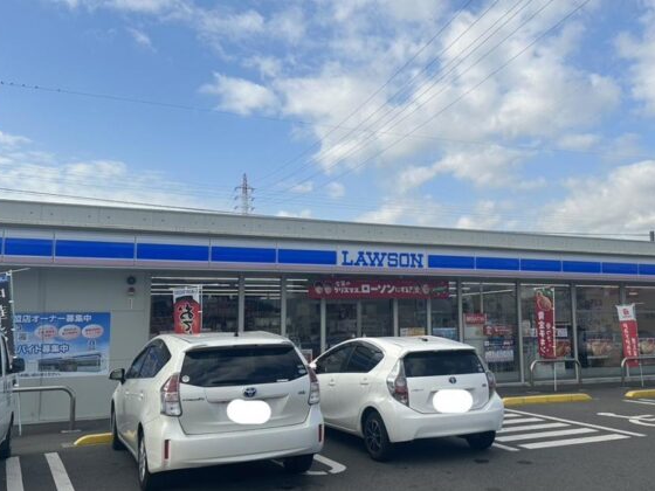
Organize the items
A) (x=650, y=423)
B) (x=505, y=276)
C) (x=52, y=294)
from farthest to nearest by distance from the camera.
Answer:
(x=505, y=276), (x=52, y=294), (x=650, y=423)

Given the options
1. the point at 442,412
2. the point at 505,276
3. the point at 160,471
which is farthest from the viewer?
the point at 505,276

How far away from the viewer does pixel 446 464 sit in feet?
25.1

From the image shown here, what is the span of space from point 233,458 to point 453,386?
2854 millimetres

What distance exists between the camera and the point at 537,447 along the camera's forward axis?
28.0ft

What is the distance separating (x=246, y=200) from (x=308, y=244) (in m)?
29.7

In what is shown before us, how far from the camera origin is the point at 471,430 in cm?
783

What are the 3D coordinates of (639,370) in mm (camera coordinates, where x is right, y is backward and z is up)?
(9205, -18706, -3695)

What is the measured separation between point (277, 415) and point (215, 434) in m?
0.62

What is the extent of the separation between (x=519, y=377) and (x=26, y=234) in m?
12.1

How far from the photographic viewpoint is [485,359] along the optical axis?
16.9 metres

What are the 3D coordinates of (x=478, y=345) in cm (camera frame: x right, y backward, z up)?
(396, -1697, -262)

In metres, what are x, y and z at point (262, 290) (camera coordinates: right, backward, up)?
(-1.45, -15.24, -1.02)

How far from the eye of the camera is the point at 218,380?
6.71m

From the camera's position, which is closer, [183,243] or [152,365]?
[152,365]

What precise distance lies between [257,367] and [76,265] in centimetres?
753

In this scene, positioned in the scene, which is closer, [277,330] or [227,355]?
[227,355]

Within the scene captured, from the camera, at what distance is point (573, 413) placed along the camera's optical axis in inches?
457

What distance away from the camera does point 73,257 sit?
43.1 feet

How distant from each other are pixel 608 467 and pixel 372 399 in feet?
9.37

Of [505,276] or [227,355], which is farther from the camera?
[505,276]

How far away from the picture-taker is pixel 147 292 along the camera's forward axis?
46.8ft

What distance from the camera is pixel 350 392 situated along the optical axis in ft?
28.8
